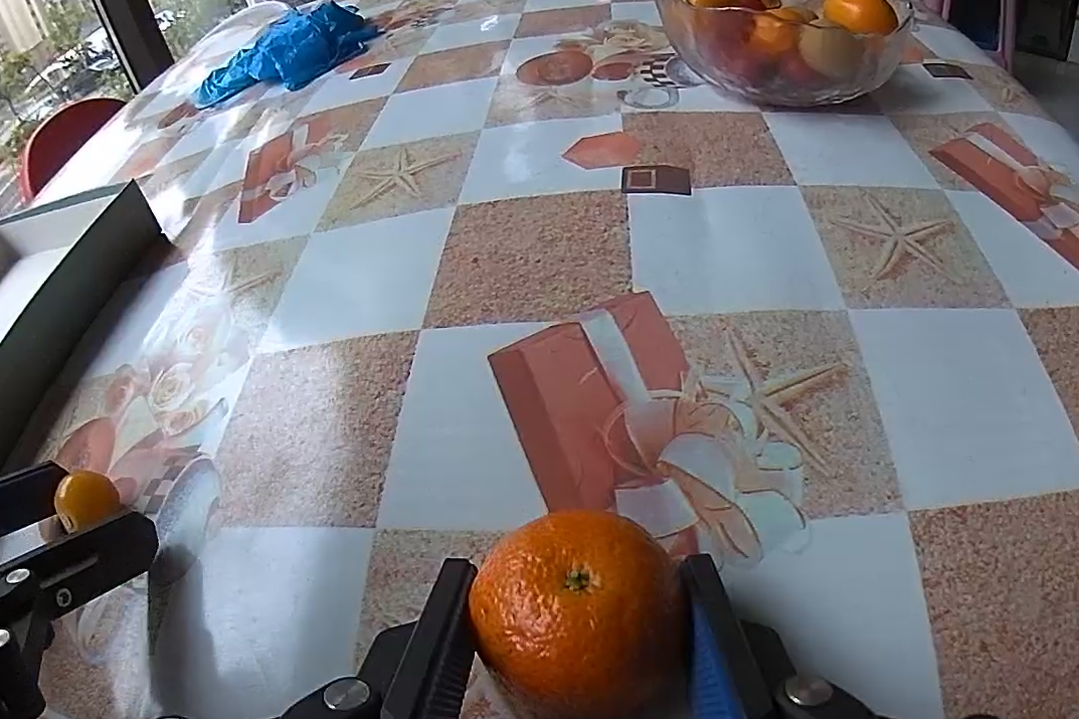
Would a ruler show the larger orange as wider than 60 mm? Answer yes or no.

no

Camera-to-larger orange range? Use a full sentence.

Looking through the camera, the larger orange is about 91 mm away.

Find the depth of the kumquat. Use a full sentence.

The camera is separated from the kumquat by 142 mm.

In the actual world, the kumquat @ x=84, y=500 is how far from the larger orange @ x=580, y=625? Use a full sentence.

The kumquat and the larger orange are 157 mm apart.

